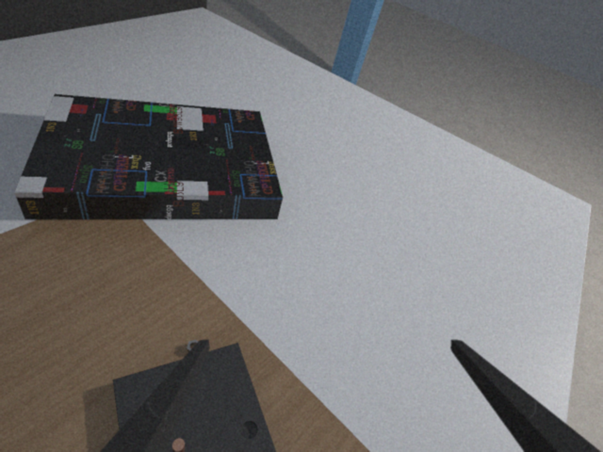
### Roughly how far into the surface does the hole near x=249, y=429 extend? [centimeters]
0.3 cm

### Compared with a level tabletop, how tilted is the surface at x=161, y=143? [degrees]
0°

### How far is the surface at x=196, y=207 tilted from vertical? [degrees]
0°

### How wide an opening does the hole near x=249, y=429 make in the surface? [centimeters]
1.2 cm

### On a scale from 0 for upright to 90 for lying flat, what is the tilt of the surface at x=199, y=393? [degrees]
90°

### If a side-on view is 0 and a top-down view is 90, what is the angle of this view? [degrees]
44°

